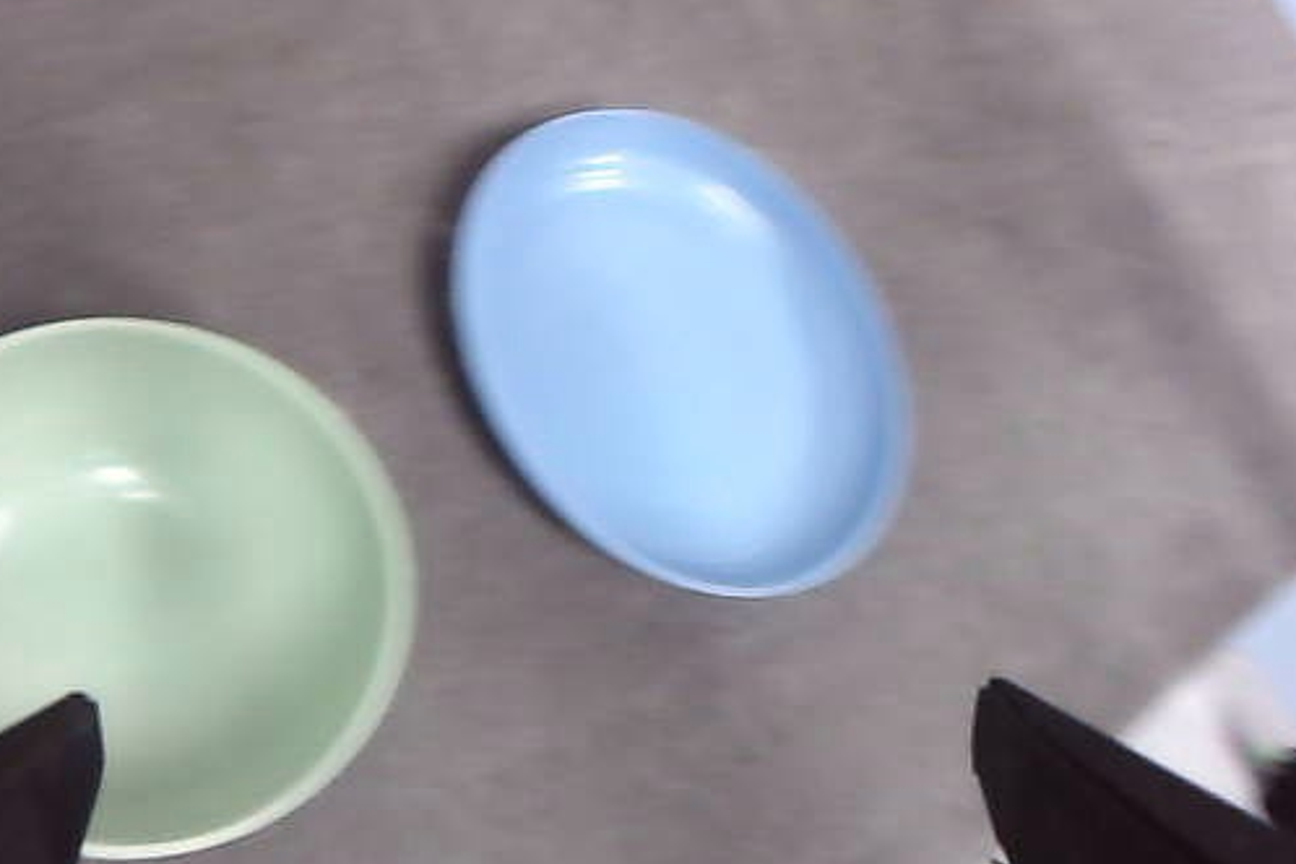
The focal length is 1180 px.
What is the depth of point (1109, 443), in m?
0.59
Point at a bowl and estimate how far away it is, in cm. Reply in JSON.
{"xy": [121, 579], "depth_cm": 34.7}
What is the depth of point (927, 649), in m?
0.48
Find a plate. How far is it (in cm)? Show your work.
Position in the image: (680, 344)
Endpoints: (520, 133), (836, 575)
Size in the image = sqrt((836 - 520)^2 + (575 - 133)^2) = 543 px
True size ≈ 20.4 cm
Distance from the camera = focal length * true size / size in the image = 1180 * 20.4 / 543 = 44.3 cm
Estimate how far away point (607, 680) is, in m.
0.41
